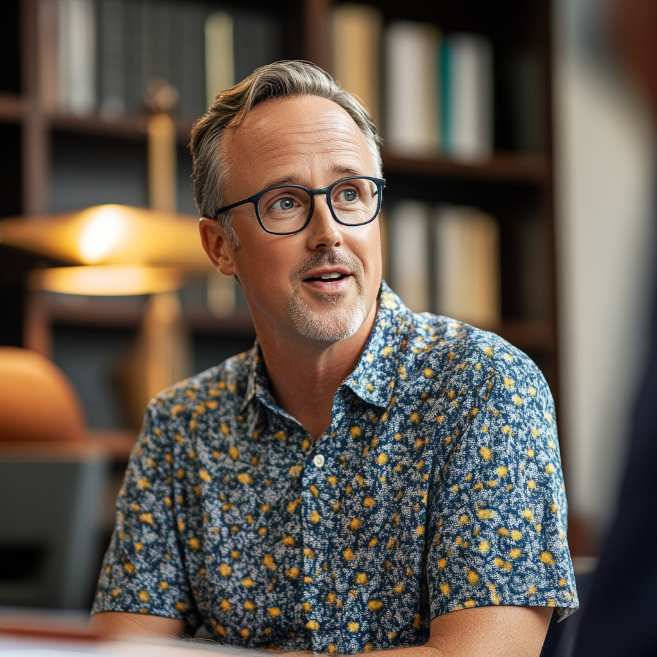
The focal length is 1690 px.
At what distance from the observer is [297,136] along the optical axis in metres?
2.18

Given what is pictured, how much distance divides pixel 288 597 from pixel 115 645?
932 millimetres

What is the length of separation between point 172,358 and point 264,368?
2.29m

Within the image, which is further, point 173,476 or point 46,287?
point 46,287

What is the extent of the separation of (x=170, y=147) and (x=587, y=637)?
4.19m

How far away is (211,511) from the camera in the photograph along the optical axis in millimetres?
2277

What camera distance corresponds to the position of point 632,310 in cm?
64

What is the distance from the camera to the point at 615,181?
4.96 m

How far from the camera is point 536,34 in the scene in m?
5.42

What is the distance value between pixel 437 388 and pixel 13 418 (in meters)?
1.32

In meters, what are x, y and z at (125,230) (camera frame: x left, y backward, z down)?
(0.44, -3.67, -0.21)

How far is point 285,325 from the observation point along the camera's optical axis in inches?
87.7

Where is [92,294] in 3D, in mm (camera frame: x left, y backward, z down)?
(621, -4445, -90)

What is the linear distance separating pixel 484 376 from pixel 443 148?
329cm

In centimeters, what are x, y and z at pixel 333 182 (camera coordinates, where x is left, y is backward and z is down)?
(-1, -218, -19)

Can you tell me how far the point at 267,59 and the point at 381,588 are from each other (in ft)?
10.5

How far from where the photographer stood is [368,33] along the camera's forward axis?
195 inches

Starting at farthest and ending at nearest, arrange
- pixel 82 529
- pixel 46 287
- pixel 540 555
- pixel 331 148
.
pixel 46 287
pixel 82 529
pixel 331 148
pixel 540 555

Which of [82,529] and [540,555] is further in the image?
[82,529]

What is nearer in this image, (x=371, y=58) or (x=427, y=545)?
(x=427, y=545)

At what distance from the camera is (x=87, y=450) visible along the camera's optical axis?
11.0 ft

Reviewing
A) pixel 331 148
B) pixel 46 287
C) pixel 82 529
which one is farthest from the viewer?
pixel 46 287

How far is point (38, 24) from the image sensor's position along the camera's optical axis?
14.6 feet
